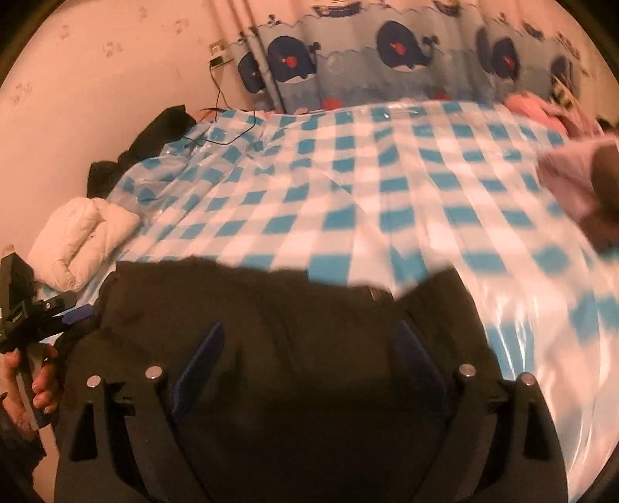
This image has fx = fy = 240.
* **the spot at [444, 217]/the spot at [176, 180] farther from lens:** The spot at [176, 180].
* **the spot at [444, 217] to the spot at [180, 183] dist:** 67.4 cm.
* **the spot at [358, 62] distance to camera:** 65.5 cm.
* **the spot at [250, 127] distance to camera:** 72.8 cm.
* **distance between the spot at [484, 278] and the spot at [212, 69]:** 133.1 cm.
* **the spot at [180, 183] camera depth:** 60.5 cm.
* **the spot at [212, 69] distance from lens:** 82.7 cm.
